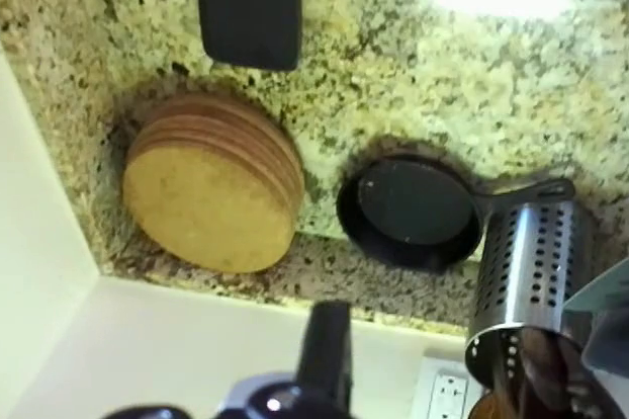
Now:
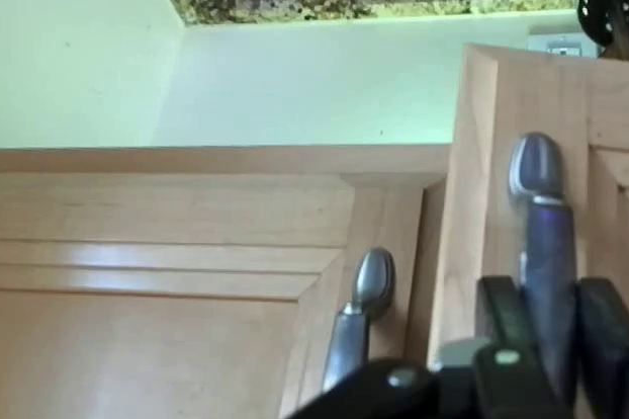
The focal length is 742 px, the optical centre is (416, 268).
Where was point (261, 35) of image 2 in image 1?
[172, 299]
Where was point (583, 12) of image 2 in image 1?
[472, 353]
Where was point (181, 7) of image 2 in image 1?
[100, 260]
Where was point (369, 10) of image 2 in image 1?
[280, 300]
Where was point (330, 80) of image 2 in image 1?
[226, 361]
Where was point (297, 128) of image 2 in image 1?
[181, 404]
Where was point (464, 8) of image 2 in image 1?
[368, 317]
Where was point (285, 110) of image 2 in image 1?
[174, 383]
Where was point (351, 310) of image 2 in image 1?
out of view
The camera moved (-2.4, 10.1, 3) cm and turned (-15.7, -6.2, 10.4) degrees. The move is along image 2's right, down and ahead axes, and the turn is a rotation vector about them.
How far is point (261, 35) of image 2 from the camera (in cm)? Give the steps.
In image 1: (172, 299)
Lens distortion: small
Without the rotation = (172, 299) rotated by (15.7, 6.2, -10.4) degrees = (246, 132)
Shift in y = 132 - 35 = 97 px
Pixels from centre = 132 - 268 = -136 px
Depth = (focal length * move down - pixels from centre * move ahead) / shift = (742 * 10.1 - (-136) * 3) / 97 = (7494.2 - (-408)) / 97 = 7902.2 / 97 = 81.5 cm
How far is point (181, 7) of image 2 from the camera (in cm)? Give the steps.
In image 1: (100, 260)
Lens distortion: small
Without the rotation = (100, 260) rotated by (15.7, 6.2, -10.4) degrees = (168, 107)
Shift in y = 107 - 7 = 100 px
Pixels from centre = 107 - 268 = -161 px
Depth = (focal length * move down - pixels from centre * move ahead) / shift = (742 * 10.1 - (-161) * 3) / 100 = (7494.2 - (-483)) / 100 = 7977.2 / 100 = 79.8 cm
